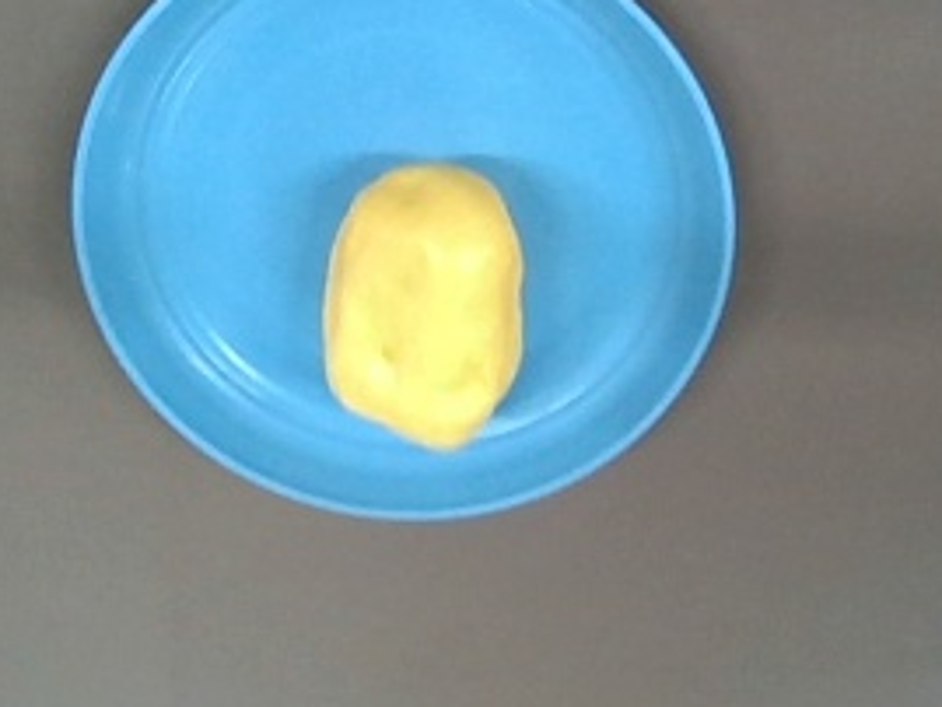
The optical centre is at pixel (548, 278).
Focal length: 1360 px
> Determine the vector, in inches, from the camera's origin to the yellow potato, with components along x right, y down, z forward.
(-1.4, -0.2, 15.2)
